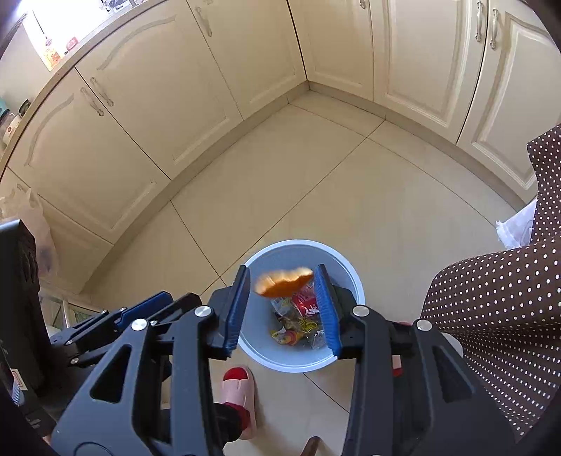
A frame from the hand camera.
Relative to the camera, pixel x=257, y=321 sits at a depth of 44.6 cm.
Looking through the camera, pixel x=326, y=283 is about 9.9 cm away.
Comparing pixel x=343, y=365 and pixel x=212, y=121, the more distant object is pixel x=212, y=121.
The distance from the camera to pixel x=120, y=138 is 57.7 cm.
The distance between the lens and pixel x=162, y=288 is 69.5 cm.
